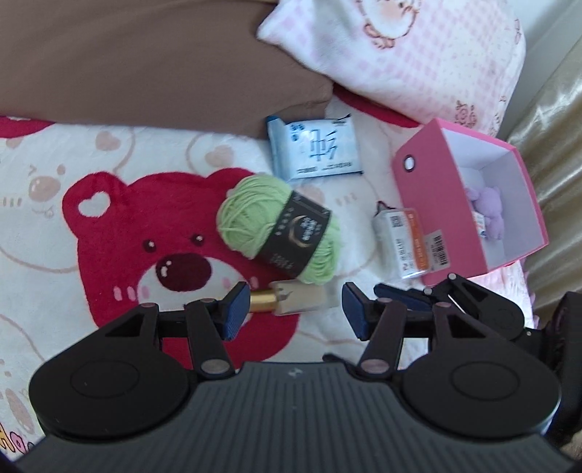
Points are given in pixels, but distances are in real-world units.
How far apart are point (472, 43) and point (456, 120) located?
16.7cm

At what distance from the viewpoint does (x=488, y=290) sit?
0.581ft

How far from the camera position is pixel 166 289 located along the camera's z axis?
9.25 inches

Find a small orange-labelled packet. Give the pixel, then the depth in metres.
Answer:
[404, 244], 0.314 metres

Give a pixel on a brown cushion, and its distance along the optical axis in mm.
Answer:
(145,62), 215 mm

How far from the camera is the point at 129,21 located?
180mm

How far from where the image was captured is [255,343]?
0.25 metres

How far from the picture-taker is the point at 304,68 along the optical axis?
280 mm

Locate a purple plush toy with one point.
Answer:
[487,211]

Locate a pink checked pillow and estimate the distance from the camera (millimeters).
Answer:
(418, 55), 304 millimeters

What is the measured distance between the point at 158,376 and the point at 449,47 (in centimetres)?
52.0

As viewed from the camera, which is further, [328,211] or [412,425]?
[328,211]

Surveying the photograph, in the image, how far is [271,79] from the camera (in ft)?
0.89

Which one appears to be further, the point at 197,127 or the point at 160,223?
the point at 197,127

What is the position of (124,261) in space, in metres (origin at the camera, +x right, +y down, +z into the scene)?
(-0.165, 0.036, 0.227)

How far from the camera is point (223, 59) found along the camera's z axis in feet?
0.79

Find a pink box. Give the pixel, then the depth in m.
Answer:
(437, 204), 0.309 m

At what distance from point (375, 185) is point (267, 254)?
0.20m

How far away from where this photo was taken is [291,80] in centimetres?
28.0

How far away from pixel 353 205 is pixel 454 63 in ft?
1.09

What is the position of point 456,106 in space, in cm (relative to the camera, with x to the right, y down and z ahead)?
(31.3, -22.8, 41.9)

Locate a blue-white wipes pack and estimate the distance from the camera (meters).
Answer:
(315, 149), 0.319 meters

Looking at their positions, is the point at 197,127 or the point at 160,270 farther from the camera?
the point at 197,127
